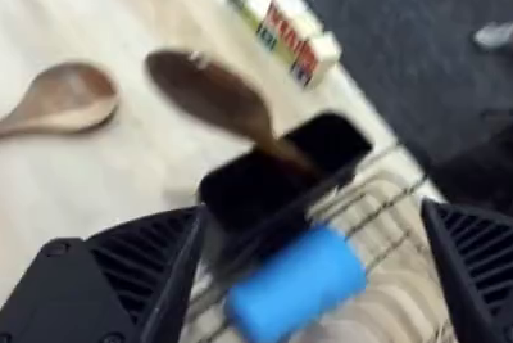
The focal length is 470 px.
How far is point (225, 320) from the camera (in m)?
0.414
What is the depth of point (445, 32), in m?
2.073
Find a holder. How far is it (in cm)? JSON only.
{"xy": [277, 180], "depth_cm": 38.1}
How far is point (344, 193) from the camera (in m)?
0.508
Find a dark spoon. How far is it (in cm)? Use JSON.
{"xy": [214, 95], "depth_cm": 27.4}
